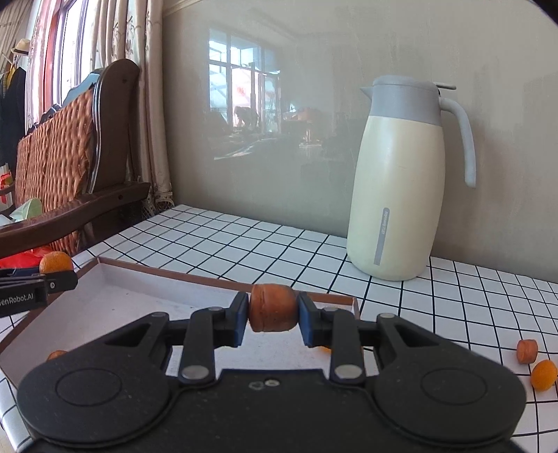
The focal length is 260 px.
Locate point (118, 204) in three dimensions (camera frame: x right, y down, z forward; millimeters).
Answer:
(-361, -76, 528)

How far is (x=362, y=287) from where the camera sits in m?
0.334

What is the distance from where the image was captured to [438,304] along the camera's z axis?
0.940 ft

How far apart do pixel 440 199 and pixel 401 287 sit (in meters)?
0.134

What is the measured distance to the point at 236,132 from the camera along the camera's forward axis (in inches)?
20.98

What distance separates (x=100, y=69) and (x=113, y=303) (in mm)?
718

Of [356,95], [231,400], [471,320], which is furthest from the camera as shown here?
[356,95]

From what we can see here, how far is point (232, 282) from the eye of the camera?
10.51 inches

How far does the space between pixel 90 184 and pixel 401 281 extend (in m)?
0.680

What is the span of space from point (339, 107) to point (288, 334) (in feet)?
1.254

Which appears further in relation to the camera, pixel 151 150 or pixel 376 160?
pixel 151 150

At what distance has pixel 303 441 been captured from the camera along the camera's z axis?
0.037m

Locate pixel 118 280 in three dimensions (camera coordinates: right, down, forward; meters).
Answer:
(-0.210, 0.059, 0.308)

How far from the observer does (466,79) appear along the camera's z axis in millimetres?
283

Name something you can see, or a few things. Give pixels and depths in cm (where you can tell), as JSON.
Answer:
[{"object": "grid-patterned tabletop", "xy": [244, 244], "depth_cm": 44.6}, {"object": "kumquat", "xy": [544, 374]}]

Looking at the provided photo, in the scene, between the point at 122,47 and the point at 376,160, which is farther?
the point at 122,47

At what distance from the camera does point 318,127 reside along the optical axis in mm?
449

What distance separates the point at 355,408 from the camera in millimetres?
44
